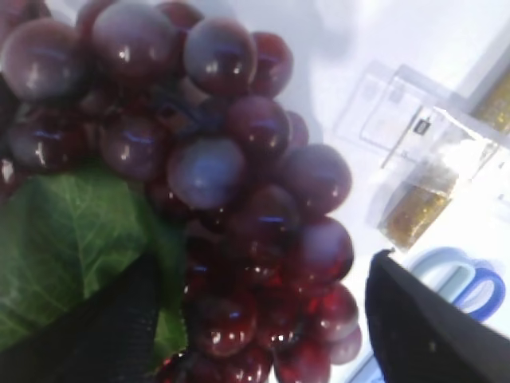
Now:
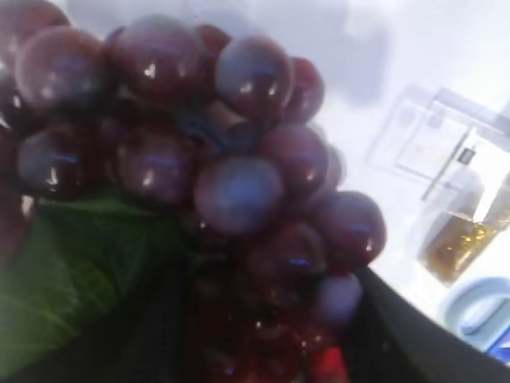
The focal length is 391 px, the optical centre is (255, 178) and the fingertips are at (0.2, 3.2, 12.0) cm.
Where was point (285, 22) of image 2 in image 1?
out of view
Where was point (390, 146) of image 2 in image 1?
[355, 118]
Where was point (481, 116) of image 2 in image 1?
[438, 93]
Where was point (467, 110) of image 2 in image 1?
[425, 87]
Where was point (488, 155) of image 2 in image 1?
[440, 127]
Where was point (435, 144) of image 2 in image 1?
[395, 117]
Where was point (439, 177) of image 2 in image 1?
[396, 147]
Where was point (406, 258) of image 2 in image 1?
[368, 227]
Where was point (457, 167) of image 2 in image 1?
[412, 138]
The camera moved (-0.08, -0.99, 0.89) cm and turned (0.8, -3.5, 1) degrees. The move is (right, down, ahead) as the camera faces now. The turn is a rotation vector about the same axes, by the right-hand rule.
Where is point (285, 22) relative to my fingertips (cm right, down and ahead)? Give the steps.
In image 1: out of view, so can't triangulate
Depth: about 11.5 cm
Right of the camera = (x - centre x) * depth / focal length = (285 - 255) * 11.5 / 391 = 0.9 cm
Down from the camera = (y - centre y) * depth / focal length = (22 - 178) * 11.5 / 391 = -4.6 cm
Offset = (right, down, depth) - fingertips = (0.9, -4.6, 11.5) - (0.2, 3.2, 12.0) = (0.7, -7.8, -0.5) cm
Between the fingers? no
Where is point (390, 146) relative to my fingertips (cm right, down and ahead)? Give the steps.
In image 1: (355, 118)
Lens distortion: small
With the camera's turn undone = (355, 118) rotated by (-0.8, 3.5, -1) degrees = (380, 121)
Disparity in y = 121 - 146 = -25 px
Pixels from centre = 121 - 178 = -57 px
Depth = (focal length * move down - pixels from centre * move ahead) / disparity = (391 * (-0.99) - (-57) * 0.89) / (-25) = (-387.09 - (-50.73)) / (-25) = -336.36 / (-25) = 13.5 cm
Right of the camera = (x - centre x) * depth / focal length = (390 - 255) * 13.5 / 391 = 4.7 cm
Down from the camera = (y - centre y) * depth / focal length = (146 - 178) * 13.5 / 391 = -1.1 cm
Offset = (right, down, depth) - fingertips = (4.7, -1.1, 13.5) - (0.2, 3.2, 12.0) = (4.5, -4.3, 1.5) cm
Between the fingers? no
